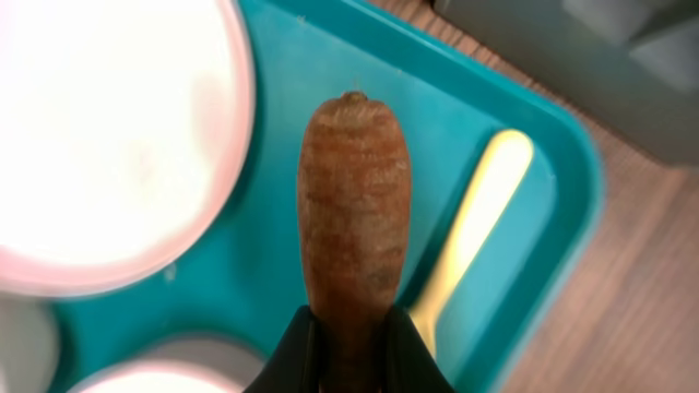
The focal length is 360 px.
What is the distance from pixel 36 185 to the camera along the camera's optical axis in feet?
0.581

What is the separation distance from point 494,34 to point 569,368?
0.192 m

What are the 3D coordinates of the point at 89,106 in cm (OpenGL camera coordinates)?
(-12.9, 4.5, -17.2)

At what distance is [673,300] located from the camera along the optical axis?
20.1cm

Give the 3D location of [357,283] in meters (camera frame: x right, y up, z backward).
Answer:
(0.001, -0.017, -0.070)

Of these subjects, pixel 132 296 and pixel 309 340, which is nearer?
pixel 309 340

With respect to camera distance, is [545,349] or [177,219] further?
[545,349]

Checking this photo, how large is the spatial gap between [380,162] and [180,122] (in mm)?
140

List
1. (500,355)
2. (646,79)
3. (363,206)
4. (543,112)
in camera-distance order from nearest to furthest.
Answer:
(363,206) → (646,79) → (543,112) → (500,355)

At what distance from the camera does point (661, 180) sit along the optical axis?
189mm

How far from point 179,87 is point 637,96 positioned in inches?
8.03

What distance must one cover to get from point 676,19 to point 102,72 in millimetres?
229

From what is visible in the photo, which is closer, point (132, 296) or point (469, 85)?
point (469, 85)

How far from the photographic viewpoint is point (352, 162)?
0.223 feet

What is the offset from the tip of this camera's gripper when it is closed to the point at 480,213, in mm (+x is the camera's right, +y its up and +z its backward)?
(65, 26, -79)

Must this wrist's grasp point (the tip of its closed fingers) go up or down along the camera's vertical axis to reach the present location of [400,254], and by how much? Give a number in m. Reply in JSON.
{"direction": "up", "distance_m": 0.022}

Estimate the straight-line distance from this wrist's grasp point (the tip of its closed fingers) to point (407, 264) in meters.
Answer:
0.100

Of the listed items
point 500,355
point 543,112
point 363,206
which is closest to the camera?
point 363,206

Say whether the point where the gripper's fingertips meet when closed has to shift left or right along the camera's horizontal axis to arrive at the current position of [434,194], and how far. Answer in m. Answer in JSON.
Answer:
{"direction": "right", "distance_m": 0.044}

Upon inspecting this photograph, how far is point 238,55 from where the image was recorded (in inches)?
6.41

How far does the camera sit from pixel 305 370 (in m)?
0.063

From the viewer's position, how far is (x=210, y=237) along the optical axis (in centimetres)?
18.7

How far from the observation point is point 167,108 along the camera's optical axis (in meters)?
0.172

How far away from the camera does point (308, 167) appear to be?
2.82 inches

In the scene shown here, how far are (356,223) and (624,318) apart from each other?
216 millimetres

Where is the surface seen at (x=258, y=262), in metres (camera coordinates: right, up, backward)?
(-0.049, -0.035, -0.189)

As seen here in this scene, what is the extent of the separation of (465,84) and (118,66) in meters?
0.167
